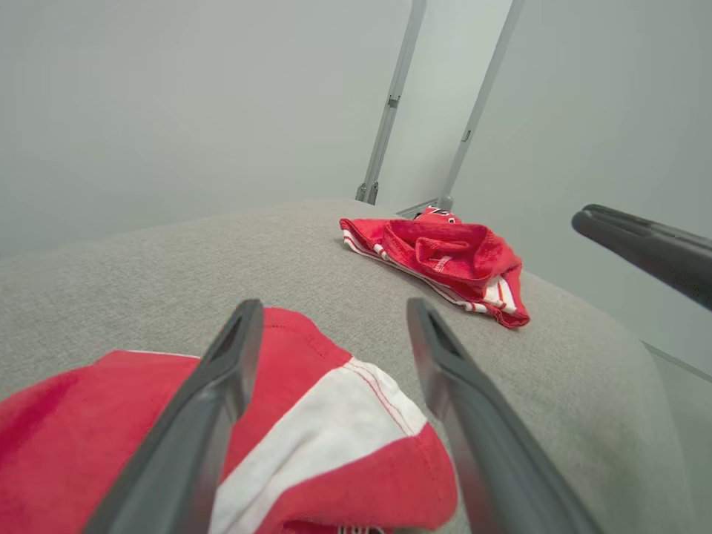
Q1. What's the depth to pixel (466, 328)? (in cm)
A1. 30.9 cm

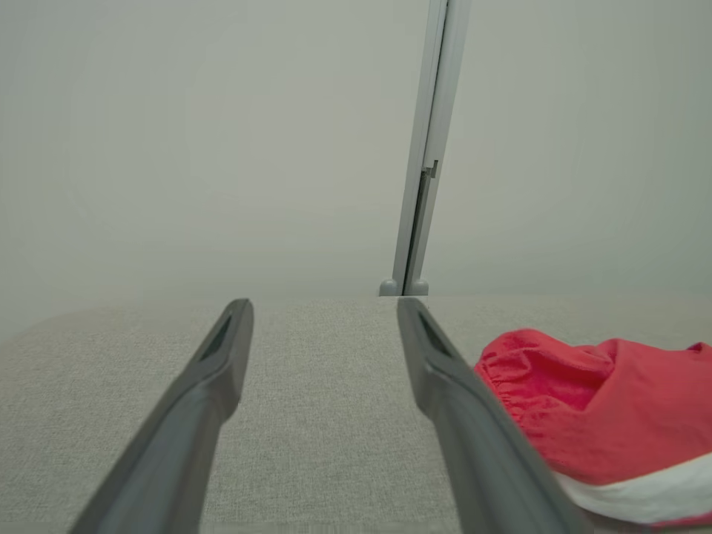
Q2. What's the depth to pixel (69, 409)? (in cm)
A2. 27.0 cm

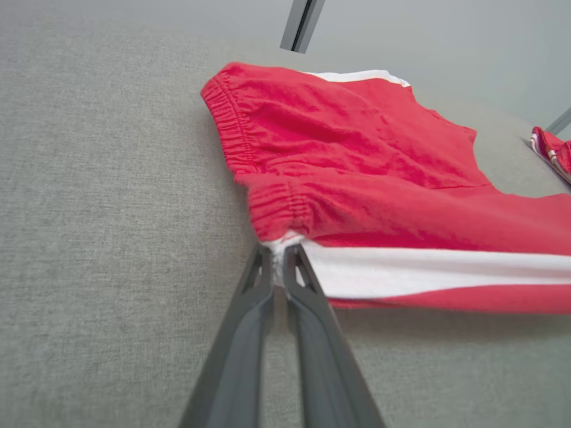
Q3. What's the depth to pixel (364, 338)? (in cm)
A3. 16.9 cm

